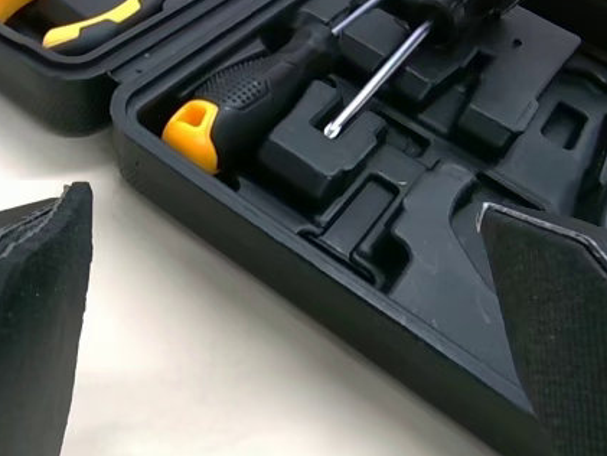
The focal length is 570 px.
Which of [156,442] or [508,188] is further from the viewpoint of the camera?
[508,188]

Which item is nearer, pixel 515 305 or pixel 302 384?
pixel 515 305

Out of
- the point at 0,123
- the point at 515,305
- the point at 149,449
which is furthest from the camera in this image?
the point at 0,123

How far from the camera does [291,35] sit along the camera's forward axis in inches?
8.78

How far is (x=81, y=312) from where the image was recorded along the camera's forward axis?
8.8cm

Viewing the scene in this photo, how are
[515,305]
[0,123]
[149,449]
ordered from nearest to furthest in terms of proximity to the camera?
[515,305], [149,449], [0,123]

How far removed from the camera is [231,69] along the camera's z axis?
0.644 feet

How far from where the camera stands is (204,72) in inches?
7.61

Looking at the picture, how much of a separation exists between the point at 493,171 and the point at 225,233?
0.108 metres

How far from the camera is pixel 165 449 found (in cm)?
14.1

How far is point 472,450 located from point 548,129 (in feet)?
0.467

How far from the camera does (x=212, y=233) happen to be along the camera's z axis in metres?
0.173

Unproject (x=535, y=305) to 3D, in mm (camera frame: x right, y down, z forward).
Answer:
(33, 11, 85)

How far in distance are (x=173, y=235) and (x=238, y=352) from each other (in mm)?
45

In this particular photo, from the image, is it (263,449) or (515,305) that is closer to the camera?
(515,305)

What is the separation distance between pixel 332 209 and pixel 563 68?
145 millimetres

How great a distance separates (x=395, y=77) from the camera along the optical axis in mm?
225

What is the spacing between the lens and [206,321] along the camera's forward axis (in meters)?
0.166

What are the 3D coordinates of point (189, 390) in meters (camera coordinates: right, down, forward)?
(-0.031, 0.044, 0.152)

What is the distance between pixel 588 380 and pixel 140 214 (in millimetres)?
144

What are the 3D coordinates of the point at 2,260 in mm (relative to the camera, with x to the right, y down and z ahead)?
(-35, 4, 63)

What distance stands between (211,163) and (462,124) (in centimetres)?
10.3

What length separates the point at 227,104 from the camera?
0.179m
